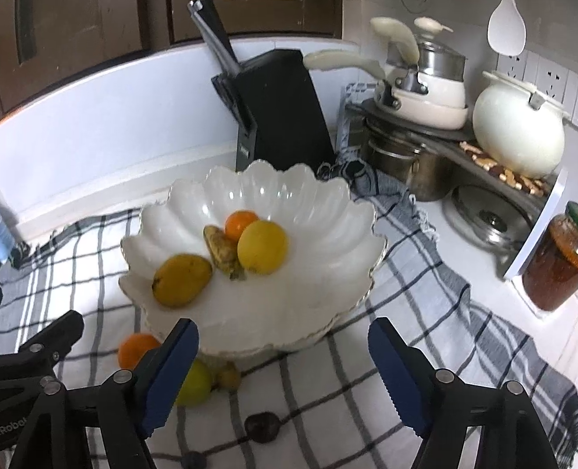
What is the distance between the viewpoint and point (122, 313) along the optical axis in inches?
10.56

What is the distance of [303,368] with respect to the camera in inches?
9.07

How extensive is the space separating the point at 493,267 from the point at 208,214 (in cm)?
43.3

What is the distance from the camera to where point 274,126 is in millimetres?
377

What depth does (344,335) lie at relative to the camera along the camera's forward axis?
10.13 inches

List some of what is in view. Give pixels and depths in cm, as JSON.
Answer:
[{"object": "small brownish fruit", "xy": [229, 376], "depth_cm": 20.5}]

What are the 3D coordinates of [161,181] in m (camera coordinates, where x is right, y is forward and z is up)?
(-0.237, 0.459, 0.101)

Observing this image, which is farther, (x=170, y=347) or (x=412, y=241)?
(x=412, y=241)

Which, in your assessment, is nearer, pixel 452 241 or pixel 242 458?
pixel 242 458

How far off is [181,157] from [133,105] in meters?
0.138

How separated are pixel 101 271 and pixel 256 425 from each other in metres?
0.298

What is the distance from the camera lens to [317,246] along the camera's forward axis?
338 millimetres

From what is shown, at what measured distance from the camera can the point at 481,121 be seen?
295 millimetres

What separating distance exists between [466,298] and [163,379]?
30.1cm

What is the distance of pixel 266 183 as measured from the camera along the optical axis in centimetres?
37.9

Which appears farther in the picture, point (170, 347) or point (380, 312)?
point (380, 312)

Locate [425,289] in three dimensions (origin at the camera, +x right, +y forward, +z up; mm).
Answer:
(162, 286, -63)

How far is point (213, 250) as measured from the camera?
30.2cm
